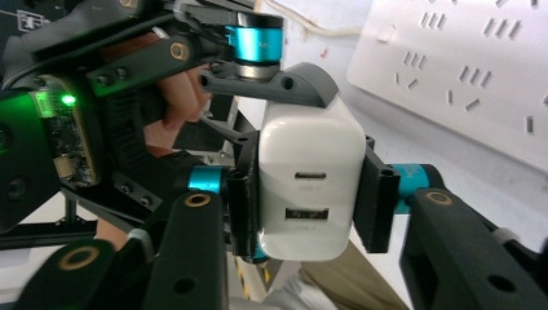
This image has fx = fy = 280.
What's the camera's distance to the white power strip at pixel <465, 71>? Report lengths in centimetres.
15.7
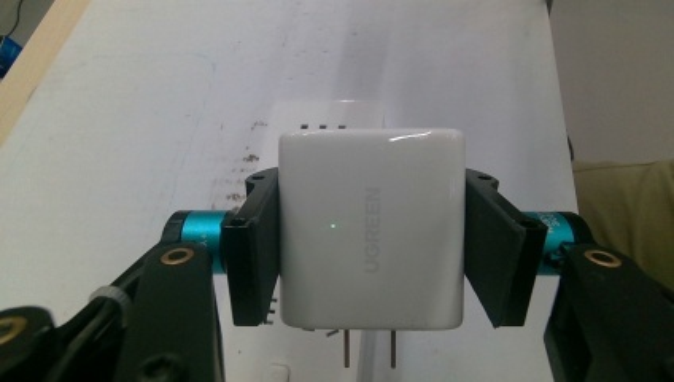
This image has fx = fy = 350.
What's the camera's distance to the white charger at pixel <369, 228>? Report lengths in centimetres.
7.7
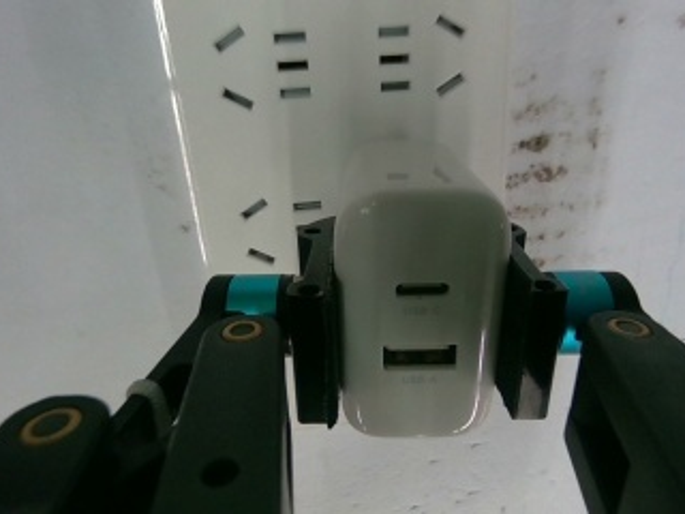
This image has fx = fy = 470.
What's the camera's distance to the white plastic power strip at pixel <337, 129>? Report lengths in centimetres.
12.0
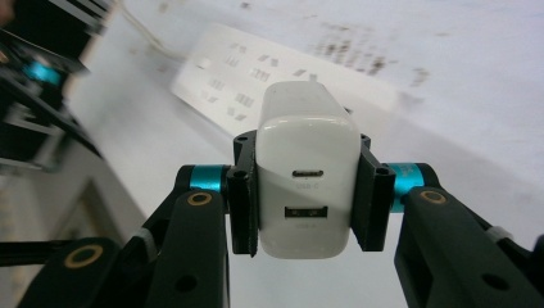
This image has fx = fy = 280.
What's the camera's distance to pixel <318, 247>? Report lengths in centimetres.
9.9
